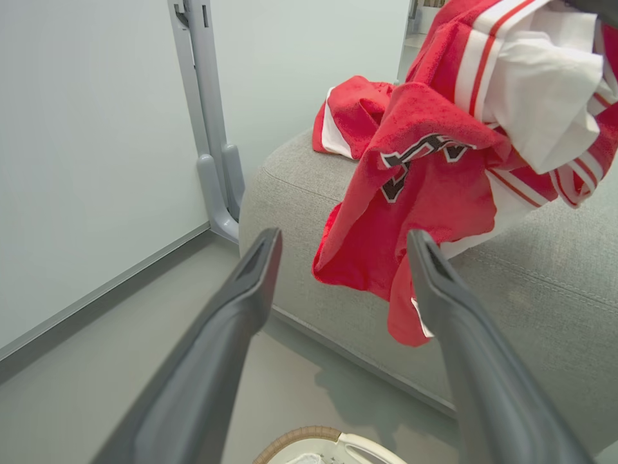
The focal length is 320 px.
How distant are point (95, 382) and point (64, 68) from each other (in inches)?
17.70

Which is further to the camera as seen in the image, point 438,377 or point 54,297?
point 54,297

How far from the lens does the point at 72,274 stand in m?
0.56

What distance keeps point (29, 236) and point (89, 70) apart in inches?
10.18

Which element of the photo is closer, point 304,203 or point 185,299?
point 304,203

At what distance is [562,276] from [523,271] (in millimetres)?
34

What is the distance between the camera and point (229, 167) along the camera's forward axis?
2.386ft

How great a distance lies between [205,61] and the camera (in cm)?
62.0

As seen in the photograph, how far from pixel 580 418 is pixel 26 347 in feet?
2.54

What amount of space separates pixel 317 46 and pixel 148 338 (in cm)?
79.6

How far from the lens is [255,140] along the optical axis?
799mm

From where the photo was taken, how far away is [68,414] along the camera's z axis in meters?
0.44

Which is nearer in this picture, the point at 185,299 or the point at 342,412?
the point at 342,412

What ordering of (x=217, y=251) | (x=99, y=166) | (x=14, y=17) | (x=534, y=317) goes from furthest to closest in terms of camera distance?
(x=217, y=251), (x=99, y=166), (x=14, y=17), (x=534, y=317)

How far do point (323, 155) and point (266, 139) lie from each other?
429mm

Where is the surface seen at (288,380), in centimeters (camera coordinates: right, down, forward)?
(-3.2, 23.2, 48.8)

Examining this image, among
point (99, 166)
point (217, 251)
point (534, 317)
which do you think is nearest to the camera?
point (534, 317)

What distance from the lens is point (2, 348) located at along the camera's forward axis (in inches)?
19.78

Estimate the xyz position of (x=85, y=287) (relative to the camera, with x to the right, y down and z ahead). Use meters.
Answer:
(-0.398, 0.100, 0.583)

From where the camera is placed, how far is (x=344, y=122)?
412mm

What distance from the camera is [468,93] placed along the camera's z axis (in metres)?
0.17

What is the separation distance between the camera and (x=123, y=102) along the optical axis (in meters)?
0.53

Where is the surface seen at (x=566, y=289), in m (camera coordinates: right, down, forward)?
(0.243, 0.054, 0.273)
